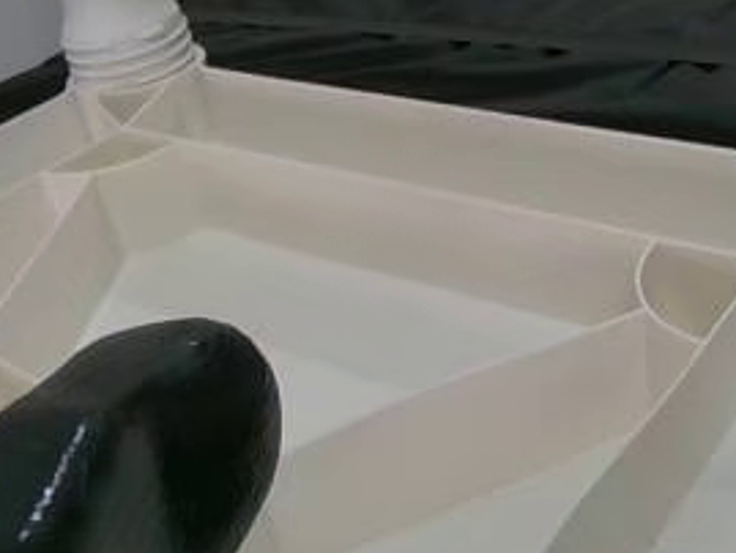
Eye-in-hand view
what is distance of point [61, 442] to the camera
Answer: 3.0 inches.
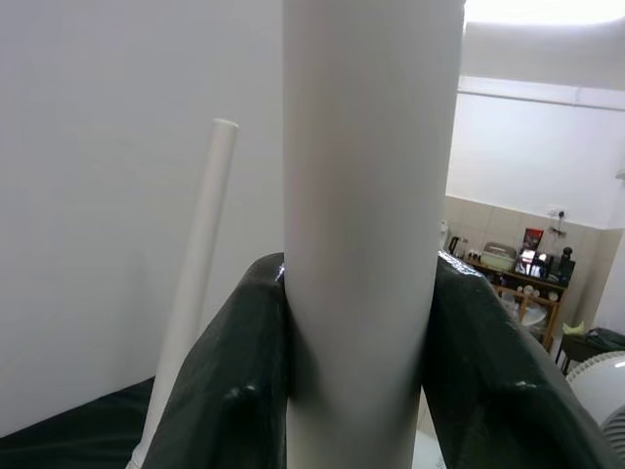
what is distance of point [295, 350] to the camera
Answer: 2.8 inches.
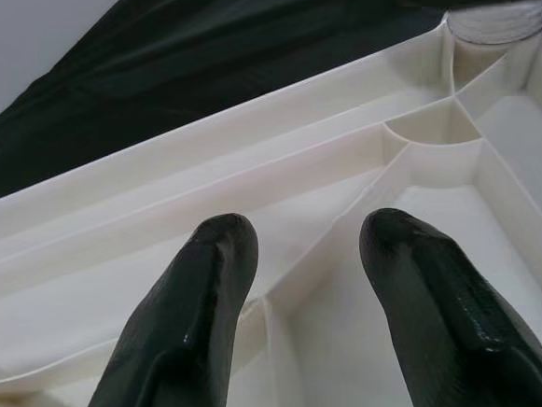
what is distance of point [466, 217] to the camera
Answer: 6.1 inches.
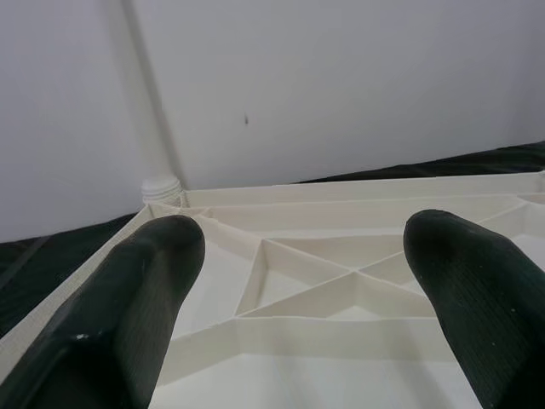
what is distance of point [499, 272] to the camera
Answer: 2.6 inches.
